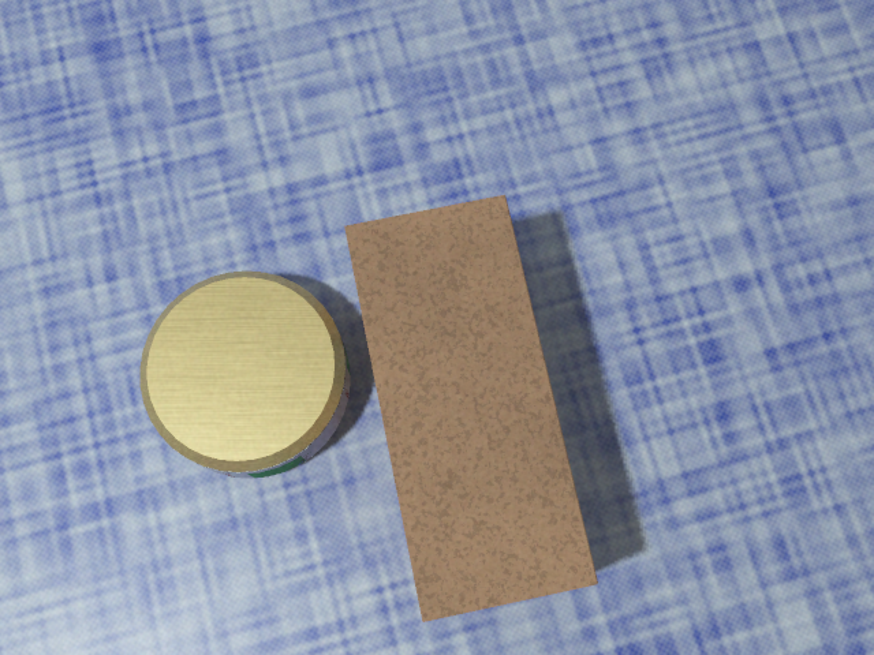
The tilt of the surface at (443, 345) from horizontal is 0 deg.
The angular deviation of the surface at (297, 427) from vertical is 89 deg.
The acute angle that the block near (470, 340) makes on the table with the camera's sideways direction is 78 deg.
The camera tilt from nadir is 14 deg.
